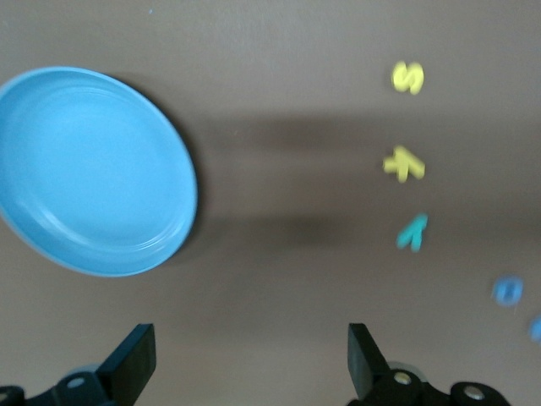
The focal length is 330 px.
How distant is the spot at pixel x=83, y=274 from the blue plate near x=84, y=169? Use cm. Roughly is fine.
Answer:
13 centimeters
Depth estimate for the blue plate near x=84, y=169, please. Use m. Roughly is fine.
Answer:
0.31 meters
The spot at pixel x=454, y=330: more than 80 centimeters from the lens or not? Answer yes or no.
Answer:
no
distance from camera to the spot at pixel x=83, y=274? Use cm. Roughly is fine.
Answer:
36 centimeters
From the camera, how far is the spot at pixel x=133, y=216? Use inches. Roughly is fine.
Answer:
13 inches
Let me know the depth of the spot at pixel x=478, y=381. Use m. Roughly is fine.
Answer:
0.39 meters
